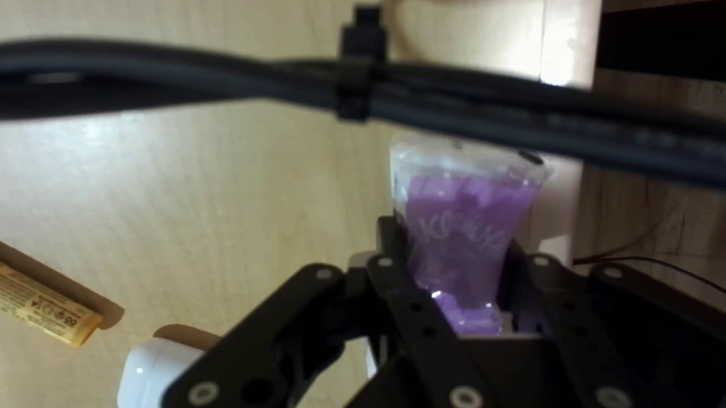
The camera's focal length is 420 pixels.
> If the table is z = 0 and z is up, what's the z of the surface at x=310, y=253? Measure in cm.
Approx. 0.0 centimetres.
